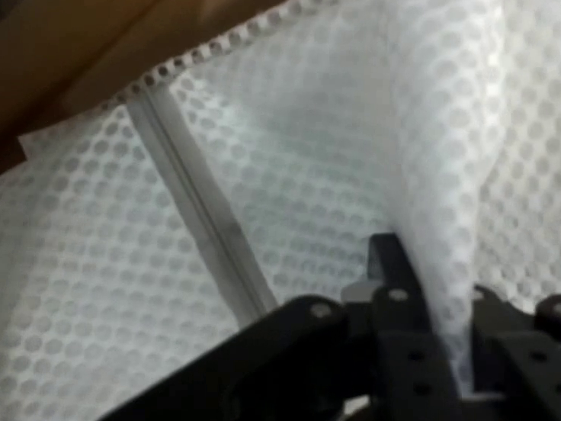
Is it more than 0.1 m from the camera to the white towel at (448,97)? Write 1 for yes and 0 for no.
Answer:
1
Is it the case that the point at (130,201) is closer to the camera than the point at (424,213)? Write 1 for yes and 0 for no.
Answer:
0
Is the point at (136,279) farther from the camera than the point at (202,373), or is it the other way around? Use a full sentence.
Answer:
When the point at (136,279) and the point at (202,373) are compared by camera distance, the farther is the point at (136,279).
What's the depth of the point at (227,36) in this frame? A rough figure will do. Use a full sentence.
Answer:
The point at (227,36) appears at a camera distance of 0.18 m.
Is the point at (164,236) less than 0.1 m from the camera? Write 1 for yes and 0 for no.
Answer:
0
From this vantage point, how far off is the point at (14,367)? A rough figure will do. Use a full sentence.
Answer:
The point at (14,367) has a depth from the camera of 0.20 m.
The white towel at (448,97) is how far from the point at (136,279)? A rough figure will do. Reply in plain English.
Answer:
Straight-line distance, the point at (136,279) to the white towel at (448,97): 0.12 m.
